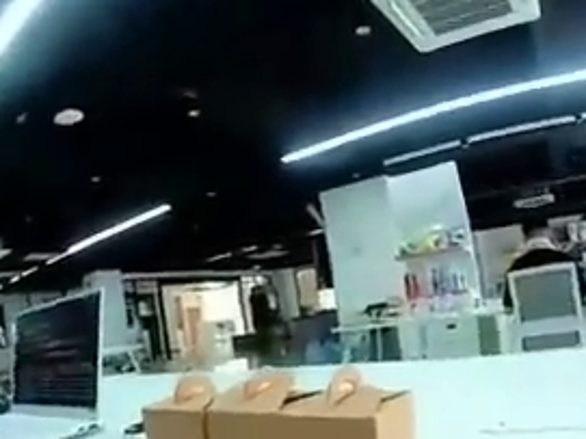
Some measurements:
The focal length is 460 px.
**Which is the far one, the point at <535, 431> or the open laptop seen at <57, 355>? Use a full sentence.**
Of the point at <535, 431> and the open laptop seen at <57, 355>, the more distant from the viewpoint is the open laptop seen at <57, 355>.

